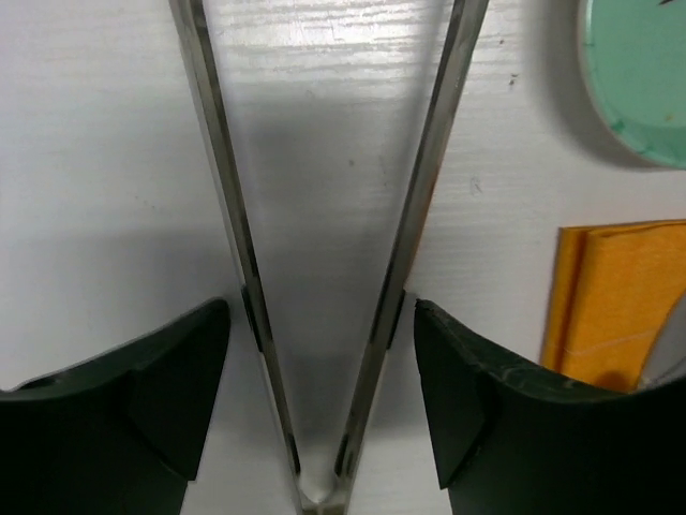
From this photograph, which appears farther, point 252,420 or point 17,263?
point 252,420

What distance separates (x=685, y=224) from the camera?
141mm

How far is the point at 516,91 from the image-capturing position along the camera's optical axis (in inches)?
5.06

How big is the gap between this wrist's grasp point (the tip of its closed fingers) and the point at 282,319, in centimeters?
1.5

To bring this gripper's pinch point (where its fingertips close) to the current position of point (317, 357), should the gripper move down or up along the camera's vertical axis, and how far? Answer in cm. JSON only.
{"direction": "down", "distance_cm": 1.9}

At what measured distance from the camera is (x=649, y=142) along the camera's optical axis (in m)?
0.122

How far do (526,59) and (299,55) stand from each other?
6.8 cm

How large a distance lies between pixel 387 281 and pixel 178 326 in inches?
2.81

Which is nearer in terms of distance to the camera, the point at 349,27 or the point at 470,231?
the point at 349,27

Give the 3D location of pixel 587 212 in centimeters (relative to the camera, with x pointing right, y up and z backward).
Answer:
(8.7, 1.7, -14.3)

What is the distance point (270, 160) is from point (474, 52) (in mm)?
69

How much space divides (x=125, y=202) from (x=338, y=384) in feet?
0.328

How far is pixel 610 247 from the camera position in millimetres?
137

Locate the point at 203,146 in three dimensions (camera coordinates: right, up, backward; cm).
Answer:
(-4.1, 3.6, -13.0)

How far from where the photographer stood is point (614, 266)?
0.141 meters

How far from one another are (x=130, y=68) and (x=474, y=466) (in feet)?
0.446

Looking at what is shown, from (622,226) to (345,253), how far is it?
0.309 ft

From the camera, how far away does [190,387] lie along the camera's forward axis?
11.1 cm

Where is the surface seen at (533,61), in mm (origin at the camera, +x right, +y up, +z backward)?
(60, 60, -126)

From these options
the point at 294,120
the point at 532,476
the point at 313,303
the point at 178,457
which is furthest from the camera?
the point at 313,303

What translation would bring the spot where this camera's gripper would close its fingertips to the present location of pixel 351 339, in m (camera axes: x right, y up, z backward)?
(0.011, -0.012, -0.007)

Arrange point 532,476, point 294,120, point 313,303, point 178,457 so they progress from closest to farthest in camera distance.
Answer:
point 532,476 → point 178,457 → point 294,120 → point 313,303

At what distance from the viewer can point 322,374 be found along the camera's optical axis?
0.530 ft

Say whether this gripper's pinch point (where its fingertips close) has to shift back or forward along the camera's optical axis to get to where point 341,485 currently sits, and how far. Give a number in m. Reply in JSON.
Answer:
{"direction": "forward", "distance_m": 0.033}

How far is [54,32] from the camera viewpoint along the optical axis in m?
0.117

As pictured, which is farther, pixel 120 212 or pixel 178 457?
pixel 120 212

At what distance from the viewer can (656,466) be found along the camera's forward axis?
0.040 m
